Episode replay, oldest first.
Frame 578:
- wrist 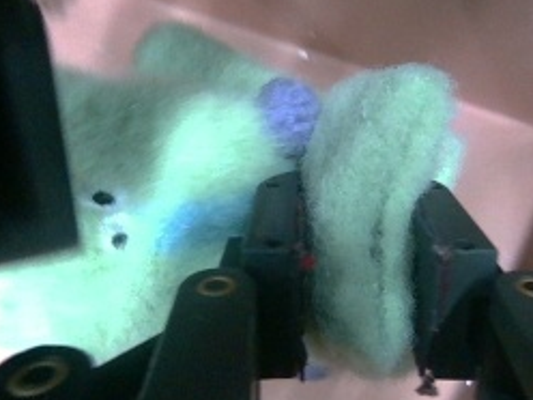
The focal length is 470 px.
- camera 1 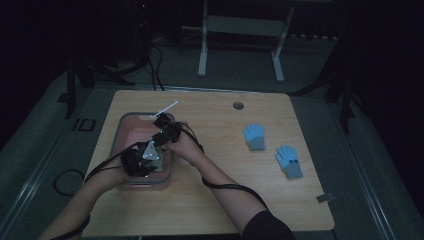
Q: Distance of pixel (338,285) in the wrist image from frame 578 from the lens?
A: It's roughly 84 mm from the lens.
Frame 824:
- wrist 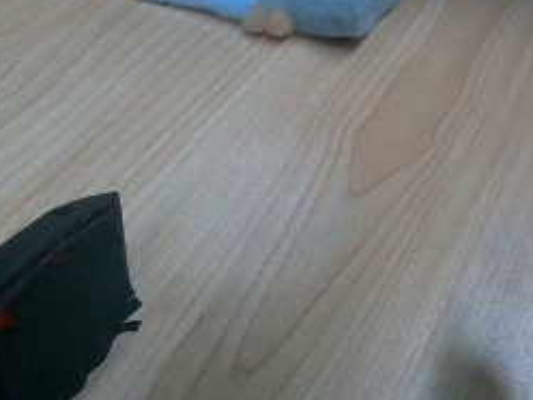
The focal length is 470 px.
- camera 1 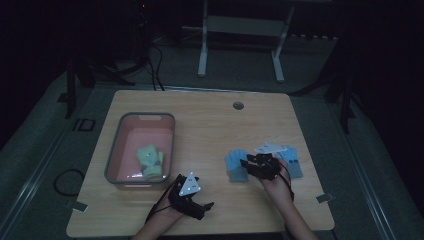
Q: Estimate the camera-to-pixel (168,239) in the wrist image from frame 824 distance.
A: 129 mm, roughly.
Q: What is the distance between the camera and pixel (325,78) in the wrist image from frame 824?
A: Somewhere near 166 mm.
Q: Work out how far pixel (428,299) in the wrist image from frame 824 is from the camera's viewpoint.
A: About 116 mm from the camera.
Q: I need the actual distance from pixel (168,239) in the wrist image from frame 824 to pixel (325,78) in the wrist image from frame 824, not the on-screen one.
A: About 81 mm apart.
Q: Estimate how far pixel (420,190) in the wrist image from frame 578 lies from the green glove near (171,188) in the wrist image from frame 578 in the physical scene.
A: Around 46 mm.
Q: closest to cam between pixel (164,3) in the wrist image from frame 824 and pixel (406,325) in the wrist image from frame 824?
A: Pixel (406,325) in the wrist image from frame 824 is the nearer one.
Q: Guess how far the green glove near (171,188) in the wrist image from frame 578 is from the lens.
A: Around 85 mm.
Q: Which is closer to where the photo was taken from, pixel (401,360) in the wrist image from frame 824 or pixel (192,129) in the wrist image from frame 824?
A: Going with pixel (401,360) in the wrist image from frame 824.
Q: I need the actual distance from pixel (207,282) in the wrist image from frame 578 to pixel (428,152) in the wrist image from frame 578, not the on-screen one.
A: roughly 48 mm
